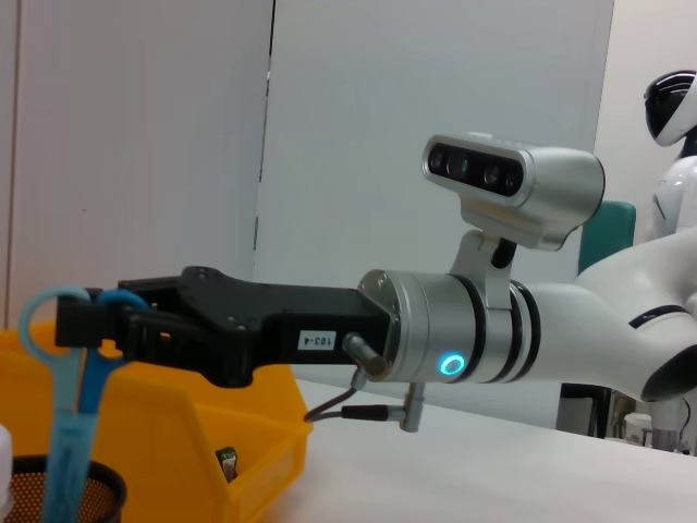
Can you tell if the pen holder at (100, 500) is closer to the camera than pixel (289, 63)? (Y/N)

Y

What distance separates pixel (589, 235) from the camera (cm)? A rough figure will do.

179

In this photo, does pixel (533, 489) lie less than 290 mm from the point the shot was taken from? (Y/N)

N

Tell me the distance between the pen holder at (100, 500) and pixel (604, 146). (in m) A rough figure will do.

2.27

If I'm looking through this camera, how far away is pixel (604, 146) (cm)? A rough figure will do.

228

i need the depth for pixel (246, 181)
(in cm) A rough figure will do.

83

